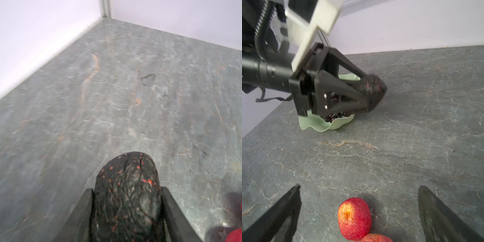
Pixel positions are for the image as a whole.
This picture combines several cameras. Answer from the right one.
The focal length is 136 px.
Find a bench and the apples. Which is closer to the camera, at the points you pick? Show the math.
Bench: at (435, 125), depth ≈ 28.7 cm
Apples: at (354, 218), depth ≈ 19.3 cm
Depths: 19.3 < 28.7
Answer: apples
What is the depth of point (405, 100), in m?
0.368
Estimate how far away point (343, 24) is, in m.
0.688
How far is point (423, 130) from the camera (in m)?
0.290
